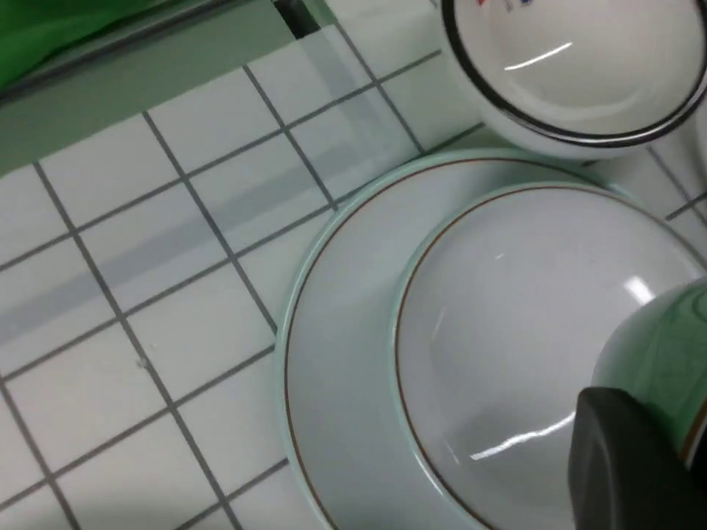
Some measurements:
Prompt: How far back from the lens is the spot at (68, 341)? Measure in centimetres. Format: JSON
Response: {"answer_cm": 25.3}

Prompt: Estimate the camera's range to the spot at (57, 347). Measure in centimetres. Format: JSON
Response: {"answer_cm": 25.2}

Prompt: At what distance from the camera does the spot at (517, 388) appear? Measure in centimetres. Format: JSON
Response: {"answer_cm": 24.1}

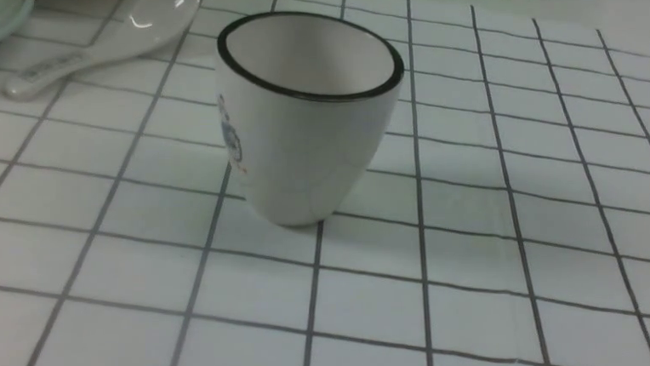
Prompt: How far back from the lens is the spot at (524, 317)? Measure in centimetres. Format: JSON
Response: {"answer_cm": 32.2}

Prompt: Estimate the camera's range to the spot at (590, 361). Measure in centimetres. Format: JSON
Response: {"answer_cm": 30.7}

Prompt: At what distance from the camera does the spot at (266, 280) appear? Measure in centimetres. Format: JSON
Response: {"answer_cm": 32.1}

